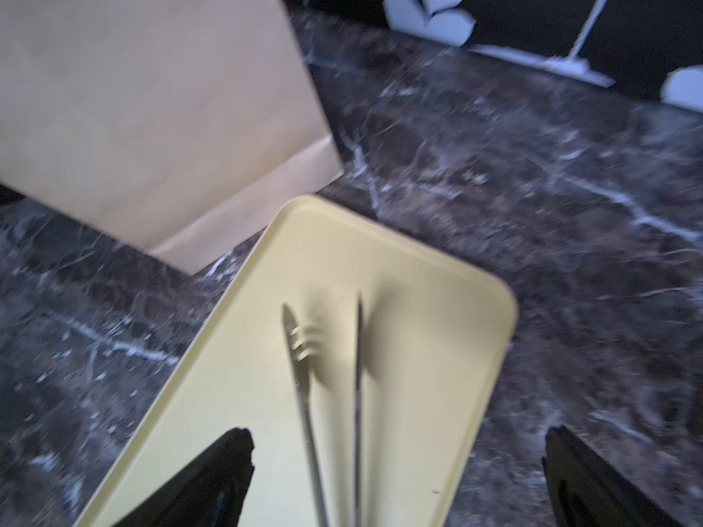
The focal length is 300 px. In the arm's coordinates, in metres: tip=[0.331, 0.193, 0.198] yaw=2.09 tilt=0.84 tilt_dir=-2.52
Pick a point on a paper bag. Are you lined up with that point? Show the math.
Paper bag: pixel (149, 116)
Where the gripper would land, going straight down: (416, 410)
Gap right in the picture ≈ -0.176 m
Gap up in the picture ≈ 0.176 m
Picture right, in the arm's axes = (cos(yaw), sin(yaw)) = (cos(2.09), sin(2.09)) = (-0.496, 0.868)
Picture up, in the arm's axes = (-sin(yaw), cos(yaw)) = (-0.868, -0.496)
Move = gap right * picture right + gap up * picture up = -0.176 * (-0.496, 0.868) + 0.176 * (-0.868, -0.496) = (-0.065, -0.240) m
Target = tip + move = (0.331, 0.193) + (-0.065, -0.240) = (0.266, -0.047) m
Length of the move = sqrt((-0.065)^2 + (-0.240)^2) = 0.249 m
Lined up (within 0.02 m)? 0.249 >= 0.02, so no
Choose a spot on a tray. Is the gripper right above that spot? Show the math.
Tray: pixel (440, 309)
Where the gripper would land, going straight down: (416, 410)
Gap right in the picture ≈ 0.024 m
Gap up in the picture ≈ 0.085 m
Picture right, in the arm's axes = (cos(yaw), sin(yaw)) = (cos(2.09), sin(2.09)) = (-0.496, 0.868)
Picture up, in the arm's axes = (-sin(yaw), cos(yaw)) = (-0.868, -0.496)
Move = gap right * picture right + gap up * picture up = 0.024 * (-0.496, 0.868) + 0.085 * (-0.868, -0.496) = (-0.086, -0.021) m
Target = tip + move = (0.331, 0.193) + (-0.086, -0.021) = (0.245, 0.172) m
Length of the move = sqrt((-0.086)^2 + (-0.021)^2) = 0.089 m
Lined up (within 0.02 m)? 0.089 >= 0.02, so no
